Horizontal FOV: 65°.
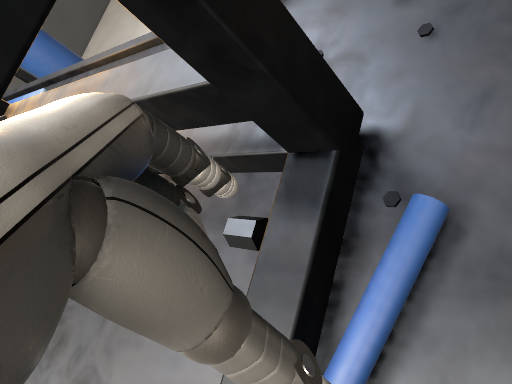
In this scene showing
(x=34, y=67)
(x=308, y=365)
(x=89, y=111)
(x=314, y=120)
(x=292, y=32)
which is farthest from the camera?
(x=34, y=67)

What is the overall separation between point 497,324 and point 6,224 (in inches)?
12.04

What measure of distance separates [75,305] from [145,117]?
560 mm

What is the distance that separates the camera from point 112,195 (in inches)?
3.29

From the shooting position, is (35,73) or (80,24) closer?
(35,73)

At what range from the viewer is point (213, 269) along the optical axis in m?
0.097

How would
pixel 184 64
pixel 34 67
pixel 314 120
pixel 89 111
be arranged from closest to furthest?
pixel 89 111 → pixel 314 120 → pixel 184 64 → pixel 34 67

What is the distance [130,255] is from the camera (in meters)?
0.082

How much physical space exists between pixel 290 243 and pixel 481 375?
16.7cm

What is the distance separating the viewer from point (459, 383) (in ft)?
0.896

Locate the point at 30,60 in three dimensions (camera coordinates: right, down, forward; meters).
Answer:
(-1.303, -0.760, 2.323)

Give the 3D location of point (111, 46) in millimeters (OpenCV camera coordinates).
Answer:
(-1277, -1285, 3551)

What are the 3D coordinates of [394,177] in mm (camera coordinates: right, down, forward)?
(127, -13, 368)

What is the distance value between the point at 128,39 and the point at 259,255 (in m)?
3.453

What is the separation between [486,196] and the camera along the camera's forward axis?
1.026ft

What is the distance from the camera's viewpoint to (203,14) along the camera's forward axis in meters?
0.248

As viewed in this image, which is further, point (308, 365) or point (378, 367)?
point (378, 367)

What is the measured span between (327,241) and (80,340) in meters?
0.400

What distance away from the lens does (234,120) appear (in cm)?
37.1

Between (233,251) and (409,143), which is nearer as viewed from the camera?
(409,143)

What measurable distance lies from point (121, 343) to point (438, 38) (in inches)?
19.66

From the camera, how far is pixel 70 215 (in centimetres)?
7.5

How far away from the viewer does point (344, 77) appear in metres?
0.459
